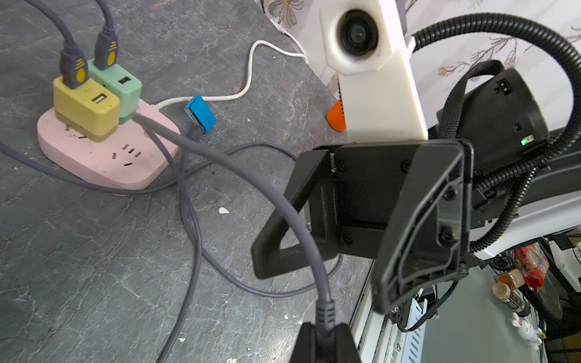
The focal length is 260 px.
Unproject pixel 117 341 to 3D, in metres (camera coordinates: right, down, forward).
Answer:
(-0.144, 0.126, 0.239)

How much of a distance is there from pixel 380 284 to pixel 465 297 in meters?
0.63

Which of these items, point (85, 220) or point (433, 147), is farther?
point (85, 220)

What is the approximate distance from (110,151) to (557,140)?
362 mm

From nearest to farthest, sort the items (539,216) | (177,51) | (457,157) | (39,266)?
(457,157) < (39,266) < (539,216) < (177,51)

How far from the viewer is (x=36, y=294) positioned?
23.0 cm

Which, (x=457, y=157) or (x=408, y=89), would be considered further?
(x=408, y=89)

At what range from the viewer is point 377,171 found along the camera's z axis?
149 mm

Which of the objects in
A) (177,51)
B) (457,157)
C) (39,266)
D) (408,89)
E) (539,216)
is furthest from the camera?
(177,51)

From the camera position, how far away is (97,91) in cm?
25.5

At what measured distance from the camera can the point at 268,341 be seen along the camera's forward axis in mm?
300

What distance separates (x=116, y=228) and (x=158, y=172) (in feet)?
0.21

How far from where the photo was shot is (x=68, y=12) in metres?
0.37

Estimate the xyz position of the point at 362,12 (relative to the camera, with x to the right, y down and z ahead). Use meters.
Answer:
(0.035, -0.075, 0.123)

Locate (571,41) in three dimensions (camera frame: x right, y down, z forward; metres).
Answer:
(0.532, -0.249, 0.438)

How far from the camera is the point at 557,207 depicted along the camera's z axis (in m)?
0.24

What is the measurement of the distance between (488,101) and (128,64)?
41.5cm

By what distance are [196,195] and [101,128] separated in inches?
4.39

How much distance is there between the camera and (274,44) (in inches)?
23.99

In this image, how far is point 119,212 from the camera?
0.944 feet

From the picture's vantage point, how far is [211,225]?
33.1 centimetres

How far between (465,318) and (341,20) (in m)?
0.63

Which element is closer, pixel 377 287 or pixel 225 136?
pixel 377 287
